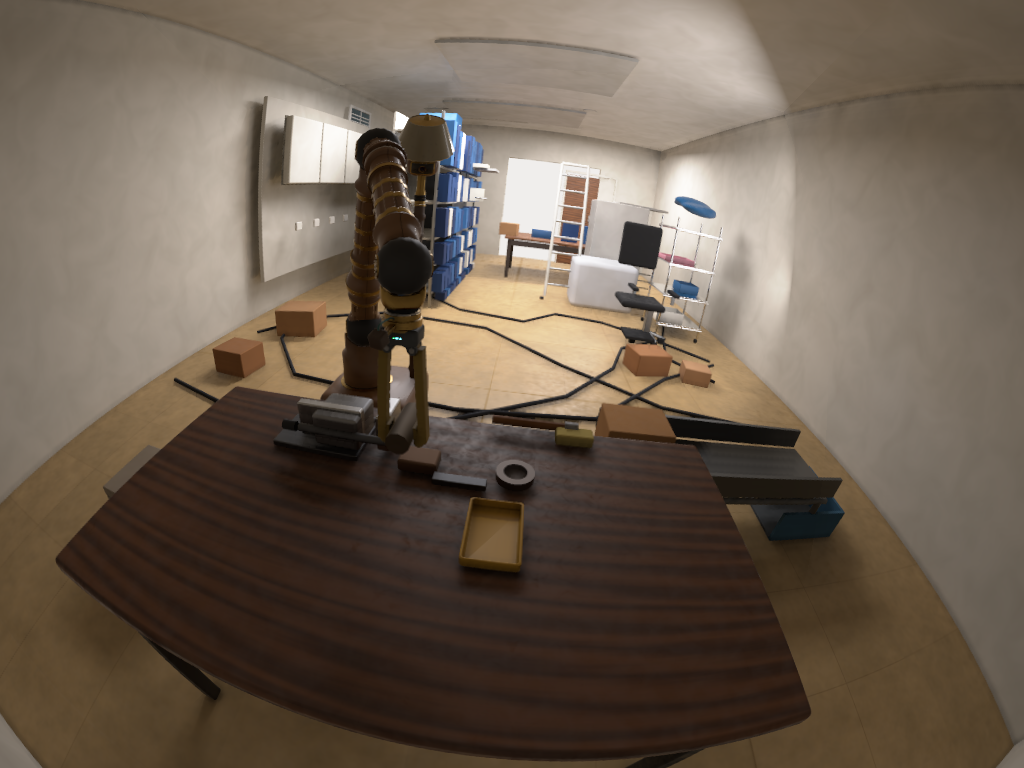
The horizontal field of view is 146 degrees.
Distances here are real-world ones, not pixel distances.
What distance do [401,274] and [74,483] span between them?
109.66 inches

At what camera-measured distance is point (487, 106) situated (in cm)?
594.9

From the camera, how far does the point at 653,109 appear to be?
4.783 metres

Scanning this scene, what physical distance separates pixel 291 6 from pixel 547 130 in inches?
283.10

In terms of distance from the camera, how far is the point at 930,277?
1.639m

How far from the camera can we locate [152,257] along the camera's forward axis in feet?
7.657

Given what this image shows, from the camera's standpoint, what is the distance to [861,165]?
2204mm

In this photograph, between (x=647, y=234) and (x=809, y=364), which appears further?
(x=647, y=234)

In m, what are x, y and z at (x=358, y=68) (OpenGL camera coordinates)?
(-2.010, 4.131, -3.853)

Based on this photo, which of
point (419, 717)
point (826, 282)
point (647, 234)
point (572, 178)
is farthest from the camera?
point (572, 178)

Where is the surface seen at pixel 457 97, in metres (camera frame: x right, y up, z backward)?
(-0.925, 4.864, -5.583)

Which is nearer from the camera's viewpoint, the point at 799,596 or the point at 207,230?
the point at 799,596

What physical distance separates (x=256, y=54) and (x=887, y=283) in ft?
20.887

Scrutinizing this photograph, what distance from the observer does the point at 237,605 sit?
52.7cm

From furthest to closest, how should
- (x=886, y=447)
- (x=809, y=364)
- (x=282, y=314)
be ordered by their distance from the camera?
(x=282, y=314) → (x=809, y=364) → (x=886, y=447)

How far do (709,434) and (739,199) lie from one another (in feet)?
14.182

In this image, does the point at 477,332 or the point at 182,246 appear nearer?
the point at 182,246

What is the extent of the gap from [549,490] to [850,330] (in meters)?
3.326

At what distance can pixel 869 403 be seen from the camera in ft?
7.514

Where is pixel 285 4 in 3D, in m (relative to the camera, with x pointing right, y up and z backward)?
(-1.859, 3.115, -1.849)

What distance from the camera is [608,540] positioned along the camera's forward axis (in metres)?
0.812

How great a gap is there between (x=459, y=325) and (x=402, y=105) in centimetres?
518.5

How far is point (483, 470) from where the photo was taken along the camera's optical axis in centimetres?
99.2
